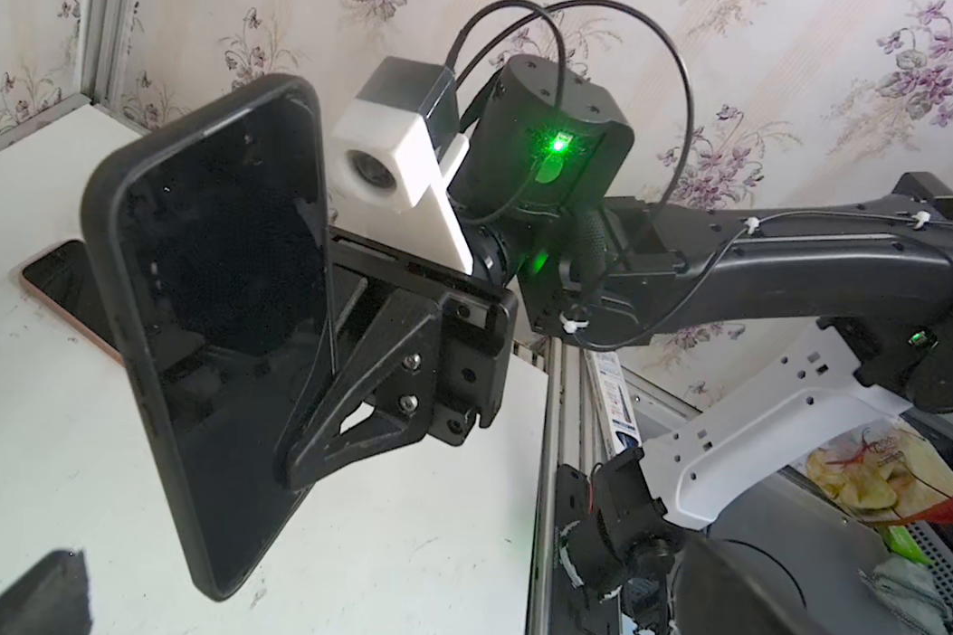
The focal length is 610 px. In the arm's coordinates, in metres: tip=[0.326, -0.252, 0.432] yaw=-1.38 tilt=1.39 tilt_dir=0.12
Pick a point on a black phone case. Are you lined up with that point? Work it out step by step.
Black phone case: at (108, 222)
Going straight down, the gripper lands: below the picture
Offset right in the picture ≈ -0.063 m
Offset up in the picture ≈ 0.056 m
Picture right, in the arm's axes = (cos(yaw), sin(yaw)) = (cos(-1.38), sin(-1.38)) = (0.190, -0.982)
Picture up, in the arm's axes = (-sin(yaw), cos(yaw)) = (0.982, 0.190)
Move = offset right · picture right + offset up · picture up = -0.063 · (0.190, -0.982) + 0.056 · (0.982, 0.190) = (0.043, 0.073) m
New position = tip + move = (0.326, -0.252) + (0.043, 0.073) = (0.369, -0.179) m
Length of the move = √(0.043² + 0.073²) = 0.085 m
Lined up (within 0.02 m)? 0.085 ≥ 0.02, so no
